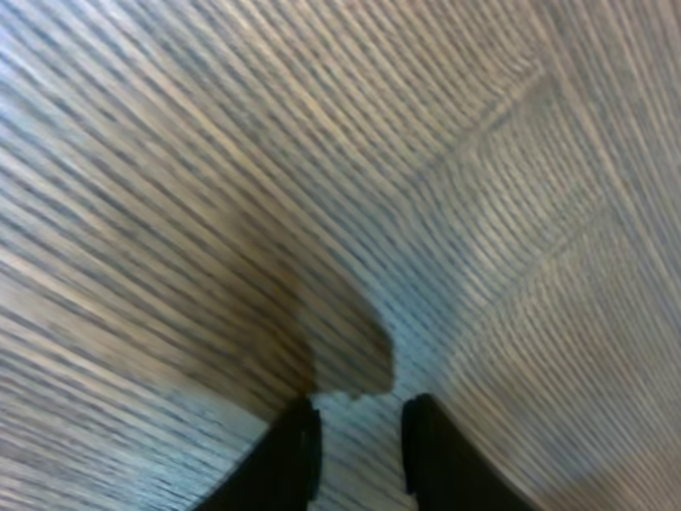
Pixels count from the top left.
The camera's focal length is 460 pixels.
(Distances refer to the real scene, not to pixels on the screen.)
From point column 623, row 491 to point column 525, row 392 it is 79 millimetres.
The Euclidean distance from point column 50, row 481 to point column 512, row 378 measures 101 millimetres.
Straight-line distance, point column 298, row 277 to point column 275, row 22: 43 millimetres.
Point column 512, row 378 has a depth from the camera of 115 millimetres.
Along the camera's viewing axis, point column 298, row 277 is 86 millimetres out.
From the viewpoint of this photo, point column 525, row 392 is 118 millimetres away.
In this photo, of point column 623, row 491 and point column 275, row 22, the one closer to the camera is point column 275, row 22.
